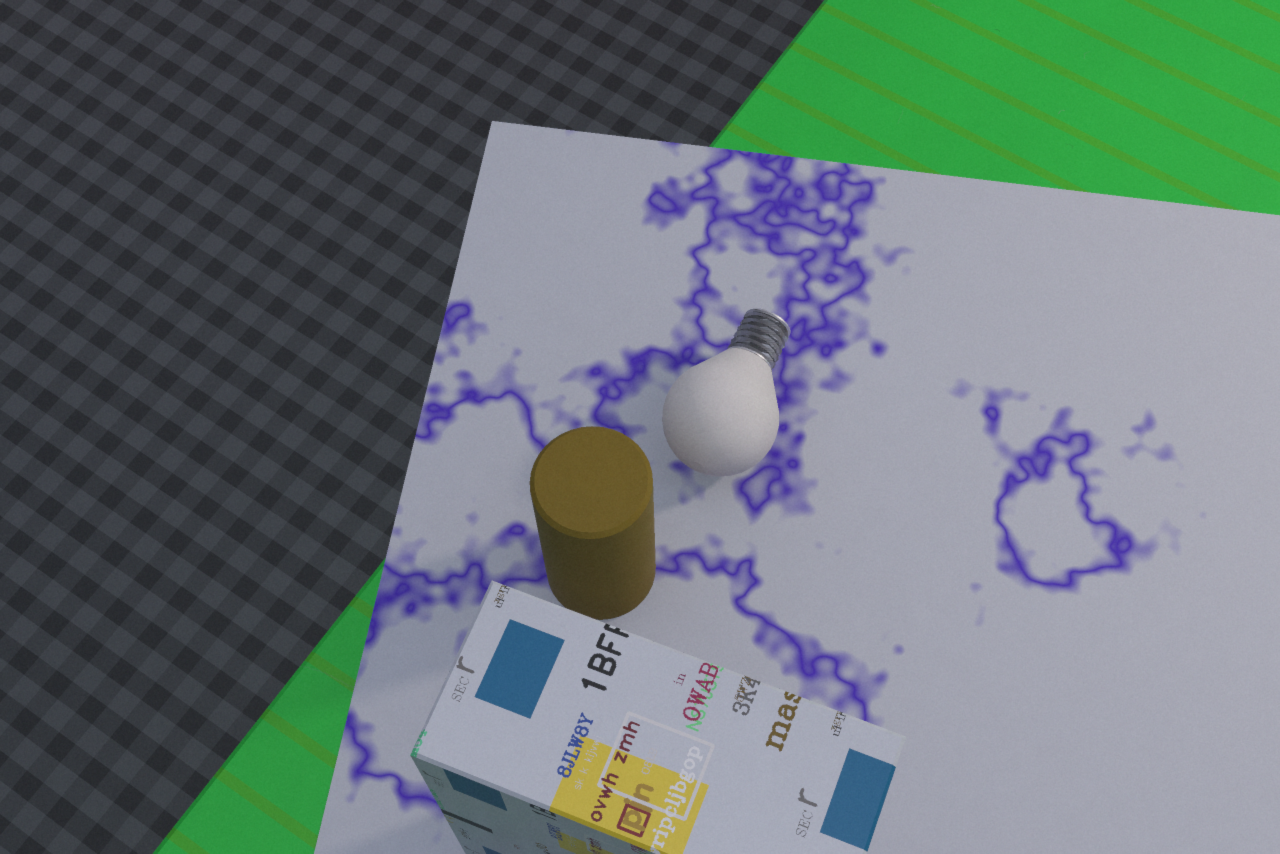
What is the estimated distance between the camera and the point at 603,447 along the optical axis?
47.3 centimetres

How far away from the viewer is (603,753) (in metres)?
0.338

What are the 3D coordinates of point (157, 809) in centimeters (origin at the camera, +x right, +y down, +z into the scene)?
(-39.7, 31.5, 136.0)

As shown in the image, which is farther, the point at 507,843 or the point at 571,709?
the point at 507,843

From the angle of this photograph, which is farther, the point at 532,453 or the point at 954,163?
the point at 954,163

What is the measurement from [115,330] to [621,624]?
1.155m

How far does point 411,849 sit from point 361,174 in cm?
121.5

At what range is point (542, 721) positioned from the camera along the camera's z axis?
1.119 feet

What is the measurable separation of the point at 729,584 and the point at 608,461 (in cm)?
8.0

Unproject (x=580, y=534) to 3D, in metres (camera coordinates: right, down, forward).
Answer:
(-0.017, 0.030, 0.462)

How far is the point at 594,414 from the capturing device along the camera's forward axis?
557 mm

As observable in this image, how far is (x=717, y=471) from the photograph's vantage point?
52.7 cm

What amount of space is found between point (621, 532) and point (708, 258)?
152 mm

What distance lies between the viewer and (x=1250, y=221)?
58.6cm

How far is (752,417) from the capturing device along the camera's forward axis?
1.701 feet

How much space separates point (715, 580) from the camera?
1.741 feet

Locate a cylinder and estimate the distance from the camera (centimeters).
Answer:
[595,520], 46.4 centimeters

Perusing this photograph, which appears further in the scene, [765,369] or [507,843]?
[765,369]
